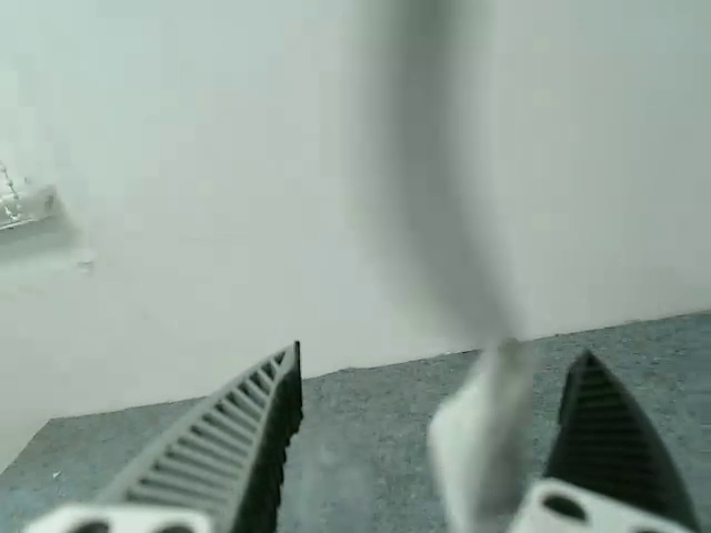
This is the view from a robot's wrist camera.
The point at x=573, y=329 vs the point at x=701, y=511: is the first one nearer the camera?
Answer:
No
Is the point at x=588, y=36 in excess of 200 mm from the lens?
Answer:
Yes
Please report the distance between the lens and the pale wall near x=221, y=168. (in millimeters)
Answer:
503 mm
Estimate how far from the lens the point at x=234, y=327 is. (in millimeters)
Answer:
562 mm
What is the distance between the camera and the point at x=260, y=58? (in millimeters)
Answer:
465 mm
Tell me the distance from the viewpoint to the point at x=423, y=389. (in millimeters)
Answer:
503 mm
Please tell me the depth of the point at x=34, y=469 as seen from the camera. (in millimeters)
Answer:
530 mm
